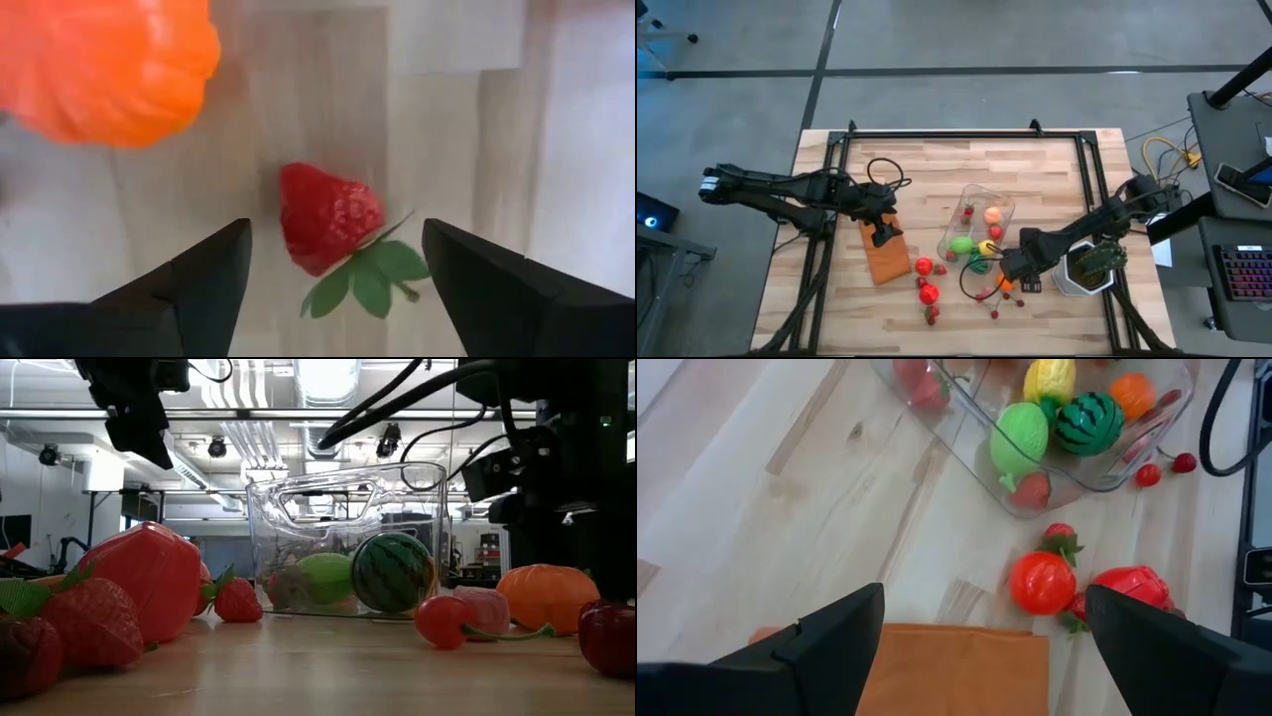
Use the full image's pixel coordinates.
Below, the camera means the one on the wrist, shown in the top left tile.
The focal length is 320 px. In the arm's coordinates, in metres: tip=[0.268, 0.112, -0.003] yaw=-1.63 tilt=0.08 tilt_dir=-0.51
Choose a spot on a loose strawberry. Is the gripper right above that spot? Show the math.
Loose strawberry: pixel (328, 218)
Where the gripper would land: (348, 233)
Error right in the picture ≈ -0.008 m
Error up in the picture ≈ 0.014 m
Picture right, in the arm's axes = (cos(yaw), sin(yaw)) = (cos(-1.63), sin(-1.63)) = (-0.059, -0.998)
Picture up, in the arm's axes = (-sin(yaw), cos(yaw)) = (0.998, -0.059)
Move = error right × picture right + error up × picture up = -0.008 × (-0.059, -0.998) + 0.014 × (0.998, -0.059) = (0.014, 0.007) m
New position = tip + move = (0.268, 0.112) + (0.014, 0.007) = (0.282, 0.119) m
Length of the move = √(0.014² + 0.007²) = 0.016 m
Lined up (within 0.02 m)? 0.016 < 0.02, so yes
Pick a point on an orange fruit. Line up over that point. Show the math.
Orange fruit: pixel (104, 65)
Where the gripper would land: (348, 233)
Error right in the picture ≈ -0.052 m
Error up in the picture ≈ 0.052 m
Picture right, in the arm's axes = (cos(yaw), sin(yaw)) = (cos(-1.63), sin(-1.63)) = (-0.059, -0.998)
Picture up, in the arm's axes = (-sin(yaw), cos(yaw)) = (0.998, -0.059)
Move = error right × picture right + error up × picture up = -0.052 × (-0.059, -0.998) + 0.052 × (0.998, -0.059) = (0.055, 0.049) m
New position = tip + move = (0.268, 0.112) + (0.055, 0.049) = (0.323, 0.161) m
Length of the move = √(0.055² + 0.049²) = 0.074 m
Already lined up (within 0.02 m)? 0.074 ≥ 0.02, so no
